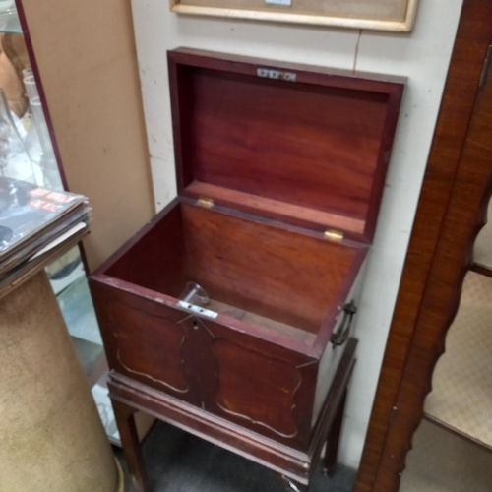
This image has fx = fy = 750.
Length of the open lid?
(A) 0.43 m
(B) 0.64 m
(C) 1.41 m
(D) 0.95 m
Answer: (A)
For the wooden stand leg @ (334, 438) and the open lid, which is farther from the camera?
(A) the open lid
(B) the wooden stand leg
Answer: (B)
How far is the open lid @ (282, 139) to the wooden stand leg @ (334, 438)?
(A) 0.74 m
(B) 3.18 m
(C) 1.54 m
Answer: (A)
